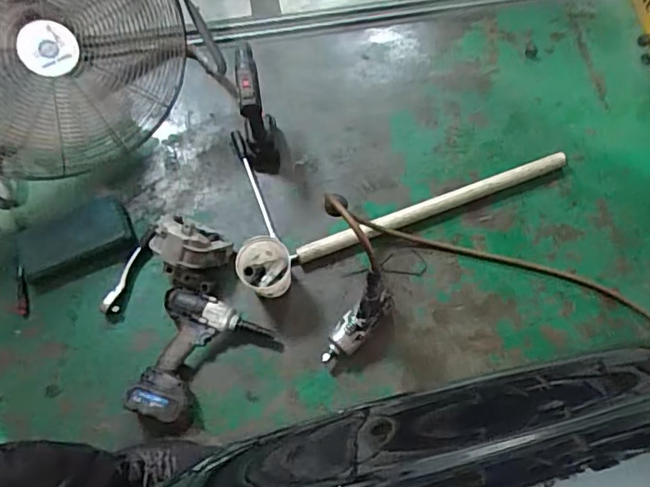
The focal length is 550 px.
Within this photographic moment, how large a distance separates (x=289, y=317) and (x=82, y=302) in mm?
440

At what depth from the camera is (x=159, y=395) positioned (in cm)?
111.4

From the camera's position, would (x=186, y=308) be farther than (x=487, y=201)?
No

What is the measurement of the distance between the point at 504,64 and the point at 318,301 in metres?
0.819

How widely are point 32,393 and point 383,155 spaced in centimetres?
91.6

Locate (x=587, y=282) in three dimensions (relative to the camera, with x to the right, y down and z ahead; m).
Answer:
(0.608, 0.091, 1.231)

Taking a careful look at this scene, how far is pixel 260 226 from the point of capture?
1.354m

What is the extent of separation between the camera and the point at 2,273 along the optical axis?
124.2 cm

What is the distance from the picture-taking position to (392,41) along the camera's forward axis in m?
1.525

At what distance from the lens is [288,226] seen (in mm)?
1328

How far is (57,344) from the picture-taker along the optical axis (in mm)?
1242

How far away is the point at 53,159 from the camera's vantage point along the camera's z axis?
125.7 centimetres

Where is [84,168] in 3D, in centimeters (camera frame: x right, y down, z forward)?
(-54.7, -17.3, 132.4)

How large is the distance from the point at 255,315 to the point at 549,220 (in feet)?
2.384

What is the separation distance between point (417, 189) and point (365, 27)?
1.697 feet

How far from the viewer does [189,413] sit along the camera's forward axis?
3.670ft

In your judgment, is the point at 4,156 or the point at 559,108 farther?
the point at 559,108

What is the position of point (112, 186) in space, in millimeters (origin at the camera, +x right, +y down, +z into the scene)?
(-495, -134, 1354)

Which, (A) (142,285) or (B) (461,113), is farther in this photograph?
(B) (461,113)

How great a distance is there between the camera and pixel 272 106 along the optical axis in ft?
4.605

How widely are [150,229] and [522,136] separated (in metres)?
0.934
